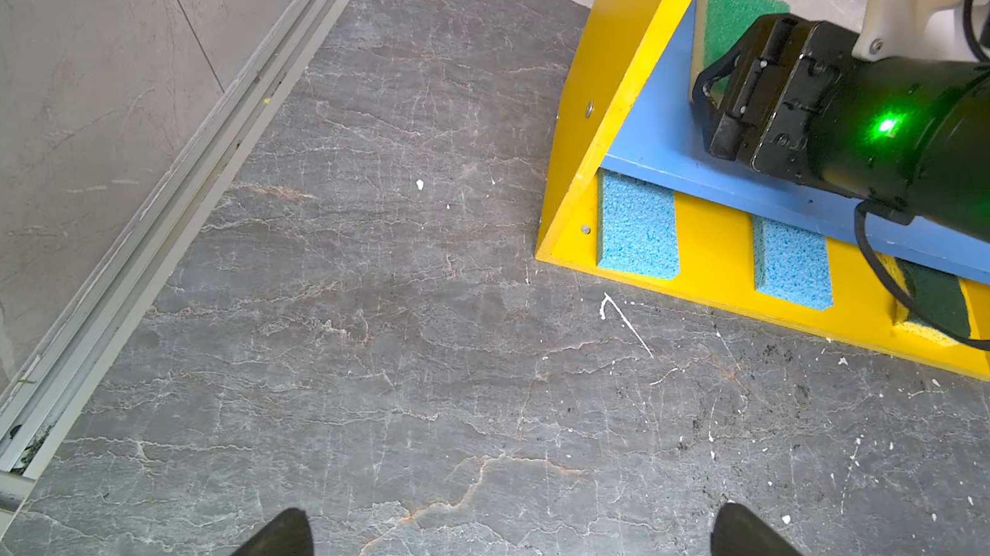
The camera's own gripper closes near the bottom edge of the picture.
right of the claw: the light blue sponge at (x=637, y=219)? Yes.
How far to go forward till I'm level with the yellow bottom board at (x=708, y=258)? 32.9 cm.
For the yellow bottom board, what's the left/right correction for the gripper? Right 20.1 cm.
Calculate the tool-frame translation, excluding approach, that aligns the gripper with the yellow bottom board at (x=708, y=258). Right 20.1 cm / down 6.8 cm.
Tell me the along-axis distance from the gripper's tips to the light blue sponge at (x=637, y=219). 32.6 cm.
